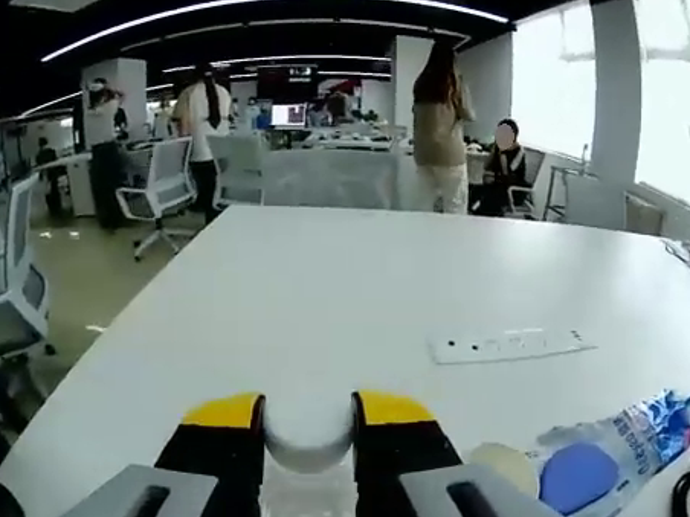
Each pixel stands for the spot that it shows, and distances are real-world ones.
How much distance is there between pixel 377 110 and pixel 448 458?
583.7 cm

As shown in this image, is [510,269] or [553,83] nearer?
[510,269]

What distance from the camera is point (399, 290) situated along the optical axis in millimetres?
521

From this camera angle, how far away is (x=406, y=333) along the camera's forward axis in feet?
1.377

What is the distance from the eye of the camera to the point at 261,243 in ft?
2.182

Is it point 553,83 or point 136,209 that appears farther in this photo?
point 553,83

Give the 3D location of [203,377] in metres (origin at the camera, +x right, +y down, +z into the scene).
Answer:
(-0.155, 0.136, 0.319)

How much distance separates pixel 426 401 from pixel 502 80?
4928 mm

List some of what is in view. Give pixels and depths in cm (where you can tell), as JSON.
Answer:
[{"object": "small clear jar", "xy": [306, 491]}, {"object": "white power strip", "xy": [512, 345], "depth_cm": 39.4}, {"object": "small black cable coil", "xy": [687, 499]}, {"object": "table", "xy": [316, 284], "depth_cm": 52.5}]

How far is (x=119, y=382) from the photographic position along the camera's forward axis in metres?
0.285

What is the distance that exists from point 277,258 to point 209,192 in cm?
203.0

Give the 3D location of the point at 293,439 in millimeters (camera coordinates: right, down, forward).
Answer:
(-14, 54, 84)

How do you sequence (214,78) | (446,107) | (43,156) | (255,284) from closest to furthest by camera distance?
(255,284) → (446,107) → (214,78) → (43,156)

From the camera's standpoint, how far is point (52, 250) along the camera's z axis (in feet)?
7.620

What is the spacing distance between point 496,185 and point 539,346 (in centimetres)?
254.0

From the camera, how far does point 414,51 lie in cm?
471.7

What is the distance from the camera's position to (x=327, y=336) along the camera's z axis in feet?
1.338

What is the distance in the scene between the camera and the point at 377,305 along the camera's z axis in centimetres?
47.6
